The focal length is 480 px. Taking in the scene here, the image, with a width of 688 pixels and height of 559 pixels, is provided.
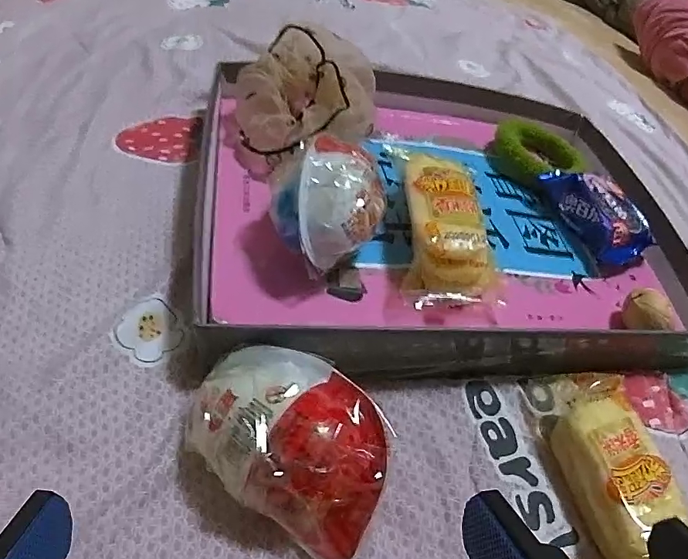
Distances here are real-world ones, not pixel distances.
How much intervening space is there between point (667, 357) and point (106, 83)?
418 mm

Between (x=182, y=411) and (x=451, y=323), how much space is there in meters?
0.124

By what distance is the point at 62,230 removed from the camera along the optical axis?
0.685 ft

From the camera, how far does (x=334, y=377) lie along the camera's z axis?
14.2 centimetres

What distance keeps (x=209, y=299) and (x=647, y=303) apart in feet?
0.724

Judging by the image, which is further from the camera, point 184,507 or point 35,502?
point 184,507

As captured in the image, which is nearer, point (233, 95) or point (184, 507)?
point (184, 507)

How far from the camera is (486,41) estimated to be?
0.510m

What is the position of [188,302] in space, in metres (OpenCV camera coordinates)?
(-0.066, 0.009, 0.196)

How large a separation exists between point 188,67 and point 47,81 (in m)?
0.118

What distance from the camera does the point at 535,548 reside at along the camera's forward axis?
0.265 feet

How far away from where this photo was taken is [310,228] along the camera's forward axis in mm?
193

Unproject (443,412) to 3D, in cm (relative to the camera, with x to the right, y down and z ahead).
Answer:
(4.2, 5.3, 18.8)

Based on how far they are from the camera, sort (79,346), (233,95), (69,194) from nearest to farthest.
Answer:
1. (79,346)
2. (69,194)
3. (233,95)

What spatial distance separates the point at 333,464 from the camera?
0.122 m

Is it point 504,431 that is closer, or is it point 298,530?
point 298,530

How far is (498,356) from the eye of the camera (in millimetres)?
193

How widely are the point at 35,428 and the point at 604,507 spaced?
0.216 meters

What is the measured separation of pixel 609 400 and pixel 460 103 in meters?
0.254

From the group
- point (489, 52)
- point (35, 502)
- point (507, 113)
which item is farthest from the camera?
point (489, 52)

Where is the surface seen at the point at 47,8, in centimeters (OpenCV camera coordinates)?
(-34.3, -36.0, 44.2)

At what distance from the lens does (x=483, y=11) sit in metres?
0.652

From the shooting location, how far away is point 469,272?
0.211 metres
